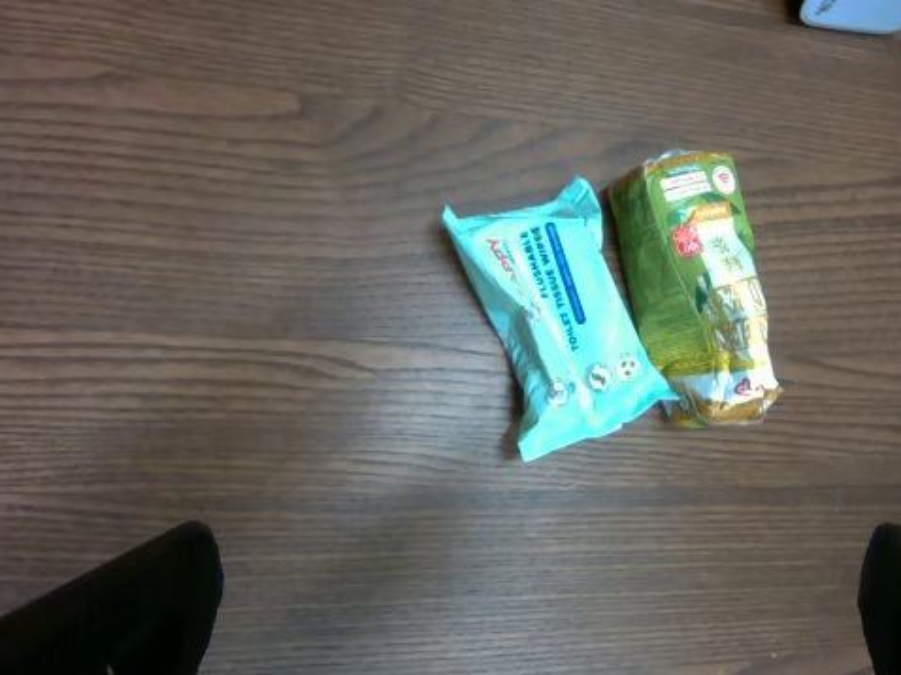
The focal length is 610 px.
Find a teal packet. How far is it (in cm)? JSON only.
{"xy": [530, 247], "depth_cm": 28.6}
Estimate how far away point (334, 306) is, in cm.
29.3
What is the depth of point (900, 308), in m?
0.37
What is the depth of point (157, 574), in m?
0.08
